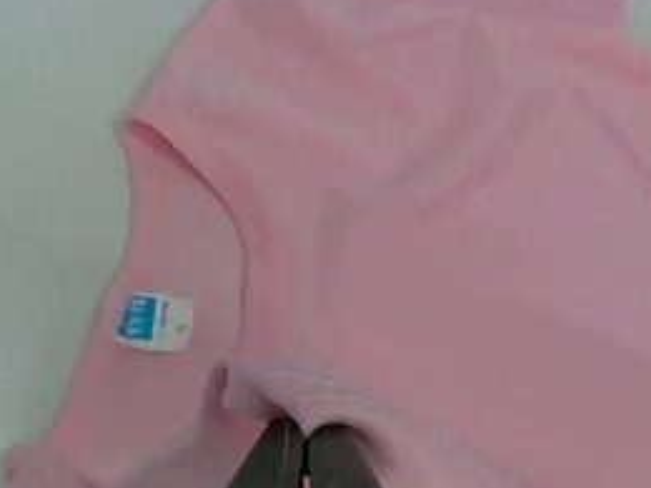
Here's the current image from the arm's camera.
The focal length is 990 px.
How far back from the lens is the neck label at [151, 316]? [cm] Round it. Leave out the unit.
40

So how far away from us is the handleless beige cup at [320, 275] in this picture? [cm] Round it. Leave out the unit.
Not in frame.

